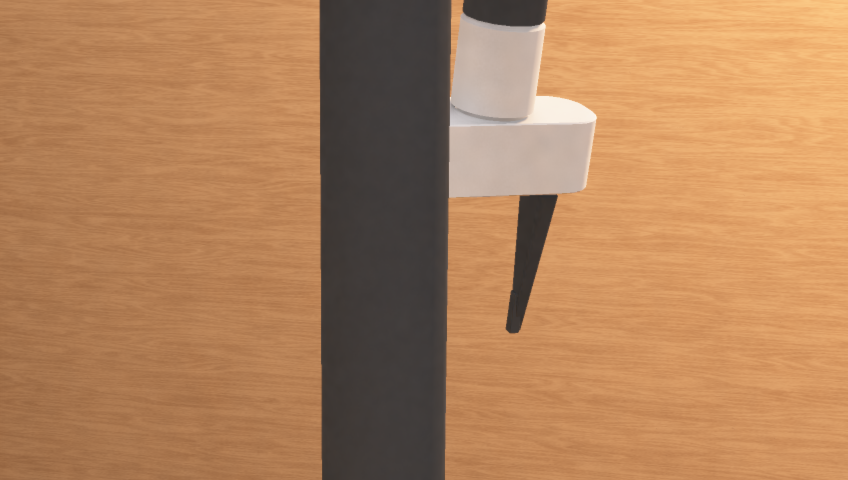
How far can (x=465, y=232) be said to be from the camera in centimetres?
403.2

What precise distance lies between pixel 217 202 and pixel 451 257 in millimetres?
614

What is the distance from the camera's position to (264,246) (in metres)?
4.165

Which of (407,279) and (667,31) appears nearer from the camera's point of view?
(407,279)

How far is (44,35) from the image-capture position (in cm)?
424.8

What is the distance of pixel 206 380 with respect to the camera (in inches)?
167.14

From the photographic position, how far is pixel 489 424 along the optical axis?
4072 millimetres

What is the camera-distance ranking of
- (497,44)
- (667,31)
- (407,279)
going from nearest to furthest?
(407,279) → (497,44) → (667,31)

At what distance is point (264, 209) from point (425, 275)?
3.563 m

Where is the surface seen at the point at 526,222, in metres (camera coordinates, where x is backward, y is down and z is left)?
(-1.022, -0.011, -0.063)

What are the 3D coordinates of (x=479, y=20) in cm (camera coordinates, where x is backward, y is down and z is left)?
(-94.6, -12.4, -3.1)

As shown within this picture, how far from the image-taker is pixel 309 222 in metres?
4.128

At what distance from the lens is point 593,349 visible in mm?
3986

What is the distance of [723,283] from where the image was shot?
389.1 centimetres

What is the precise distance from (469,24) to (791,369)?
306.8cm

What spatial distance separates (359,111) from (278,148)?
3.551 meters

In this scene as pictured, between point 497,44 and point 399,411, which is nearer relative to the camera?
point 399,411

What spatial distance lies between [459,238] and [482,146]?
3078 millimetres

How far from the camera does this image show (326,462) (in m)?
0.642

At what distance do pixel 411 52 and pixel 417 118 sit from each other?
24 millimetres

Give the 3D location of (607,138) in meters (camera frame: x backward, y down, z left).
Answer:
(-3.920, -0.238, -0.430)

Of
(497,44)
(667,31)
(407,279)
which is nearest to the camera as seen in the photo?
(407,279)
